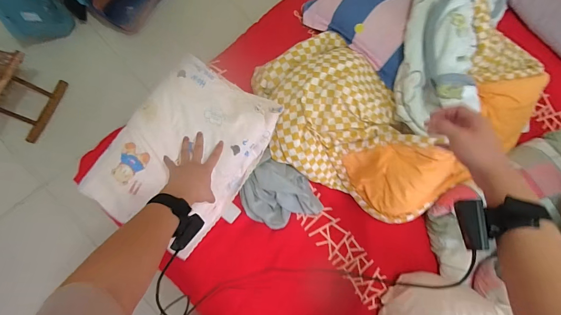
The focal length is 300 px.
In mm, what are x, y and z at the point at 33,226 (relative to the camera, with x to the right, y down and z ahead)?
(-1073, 301, 1296)

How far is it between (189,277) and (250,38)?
2.597 feet

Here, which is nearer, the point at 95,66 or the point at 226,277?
the point at 226,277

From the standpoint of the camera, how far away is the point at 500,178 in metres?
0.407

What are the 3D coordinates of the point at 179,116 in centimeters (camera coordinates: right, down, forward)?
(-27.4, -11.3, 81.2)

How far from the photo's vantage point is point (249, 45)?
3.395 feet

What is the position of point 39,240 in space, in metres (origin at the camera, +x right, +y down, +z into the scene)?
(-1.061, 0.366, 1.309)

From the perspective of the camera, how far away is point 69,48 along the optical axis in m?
1.416

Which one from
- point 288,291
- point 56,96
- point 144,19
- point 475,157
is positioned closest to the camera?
point 475,157

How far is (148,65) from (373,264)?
145.4 cm

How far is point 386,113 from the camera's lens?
2.938 feet

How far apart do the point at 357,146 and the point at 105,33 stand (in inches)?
52.10

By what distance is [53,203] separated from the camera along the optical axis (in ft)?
4.478

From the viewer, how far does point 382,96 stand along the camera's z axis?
35.51 inches

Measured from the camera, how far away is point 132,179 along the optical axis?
77.3 centimetres

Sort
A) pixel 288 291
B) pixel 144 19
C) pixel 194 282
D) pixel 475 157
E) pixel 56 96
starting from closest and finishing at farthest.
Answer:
pixel 475 157
pixel 194 282
pixel 288 291
pixel 56 96
pixel 144 19

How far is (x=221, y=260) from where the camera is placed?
871 mm

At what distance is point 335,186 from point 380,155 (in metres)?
0.172

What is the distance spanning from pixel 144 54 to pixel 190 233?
53.15 inches

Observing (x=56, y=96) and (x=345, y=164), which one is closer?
(x=345, y=164)

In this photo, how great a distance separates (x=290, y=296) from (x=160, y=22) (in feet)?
4.904

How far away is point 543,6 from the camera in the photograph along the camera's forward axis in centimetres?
112.2

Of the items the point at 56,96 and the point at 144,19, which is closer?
the point at 56,96
